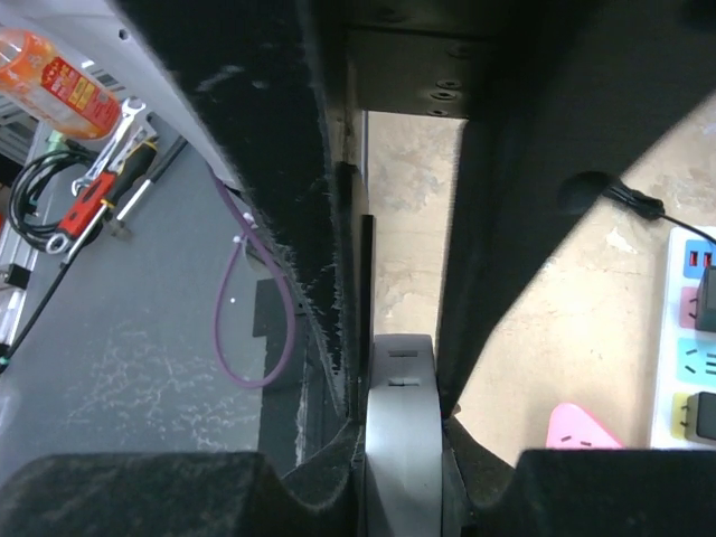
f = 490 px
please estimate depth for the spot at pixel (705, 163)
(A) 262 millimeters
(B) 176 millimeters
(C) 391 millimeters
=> (C) 391 millimeters
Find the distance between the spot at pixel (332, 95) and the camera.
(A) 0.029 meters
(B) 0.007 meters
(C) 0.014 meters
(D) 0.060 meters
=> (D) 0.060 meters
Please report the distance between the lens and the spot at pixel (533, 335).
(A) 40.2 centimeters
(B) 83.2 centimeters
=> (A) 40.2 centimeters
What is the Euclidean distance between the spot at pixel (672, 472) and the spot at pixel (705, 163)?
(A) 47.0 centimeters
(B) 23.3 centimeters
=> (A) 47.0 centimeters
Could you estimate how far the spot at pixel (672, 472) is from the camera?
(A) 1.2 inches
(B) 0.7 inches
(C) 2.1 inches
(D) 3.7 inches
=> (A) 1.2 inches
